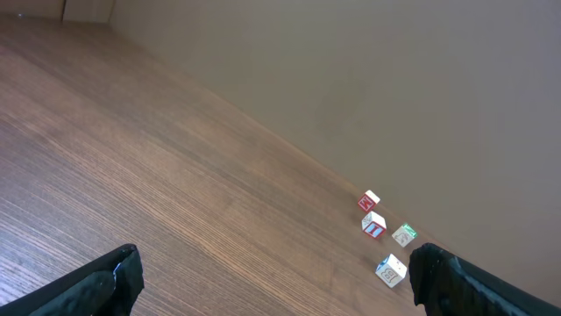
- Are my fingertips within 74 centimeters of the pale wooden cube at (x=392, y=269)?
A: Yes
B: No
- A
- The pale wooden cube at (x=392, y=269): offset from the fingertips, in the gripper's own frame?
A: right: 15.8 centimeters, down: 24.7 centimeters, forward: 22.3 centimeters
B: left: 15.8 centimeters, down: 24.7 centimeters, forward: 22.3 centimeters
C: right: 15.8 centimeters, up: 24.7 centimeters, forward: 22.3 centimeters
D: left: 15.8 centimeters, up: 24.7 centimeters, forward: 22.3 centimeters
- A
